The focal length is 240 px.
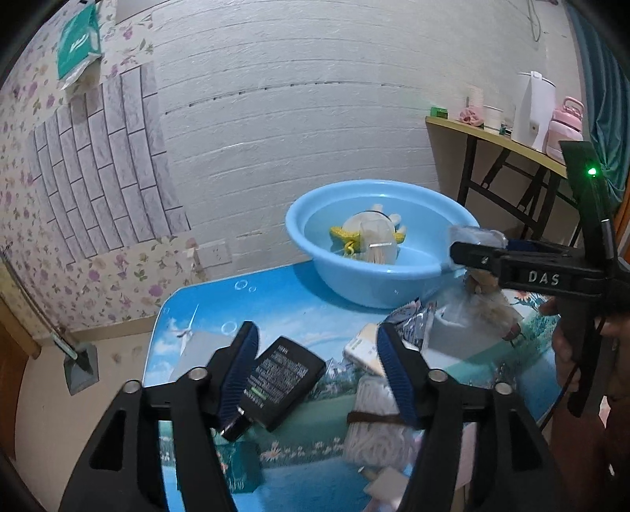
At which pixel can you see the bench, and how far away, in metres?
[276,295], 0.324 metres

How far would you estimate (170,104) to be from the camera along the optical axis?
0.482 m

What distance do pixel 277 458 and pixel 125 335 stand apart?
1.177 metres

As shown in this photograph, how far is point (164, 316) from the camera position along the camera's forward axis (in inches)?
11.84

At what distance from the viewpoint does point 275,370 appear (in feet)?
0.682

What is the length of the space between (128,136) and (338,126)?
2.173ft

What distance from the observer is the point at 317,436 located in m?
0.173

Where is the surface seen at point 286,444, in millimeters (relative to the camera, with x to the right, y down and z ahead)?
(-26, 159, 167)

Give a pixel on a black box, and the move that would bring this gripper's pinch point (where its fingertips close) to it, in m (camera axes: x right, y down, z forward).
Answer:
(282, 380), offset (-0.031, 0.071, 0.069)

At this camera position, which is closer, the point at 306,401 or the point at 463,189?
the point at 306,401

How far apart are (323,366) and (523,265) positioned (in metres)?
0.185

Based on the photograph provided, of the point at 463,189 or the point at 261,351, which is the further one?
the point at 463,189

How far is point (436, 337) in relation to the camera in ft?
0.809

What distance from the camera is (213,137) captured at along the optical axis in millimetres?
589

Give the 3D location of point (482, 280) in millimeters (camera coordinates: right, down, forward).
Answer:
(220, 23, 267)

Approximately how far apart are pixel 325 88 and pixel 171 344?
741 mm

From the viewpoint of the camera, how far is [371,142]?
0.731 metres

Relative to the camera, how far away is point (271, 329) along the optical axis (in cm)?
27.9

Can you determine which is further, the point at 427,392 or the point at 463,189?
the point at 463,189
